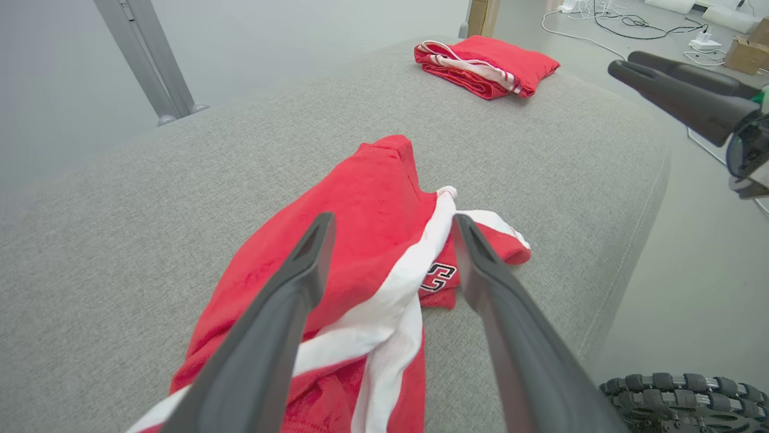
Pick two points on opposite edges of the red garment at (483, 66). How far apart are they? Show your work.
Physical size ≈ 18.4 cm
Opposite edges: (417, 45), (537, 84)
Size in the image = √((537 - 417)² + (84 - 45)²) = 126 px
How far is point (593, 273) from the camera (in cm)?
24.9
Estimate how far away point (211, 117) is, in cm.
35.9
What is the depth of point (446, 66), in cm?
43.6
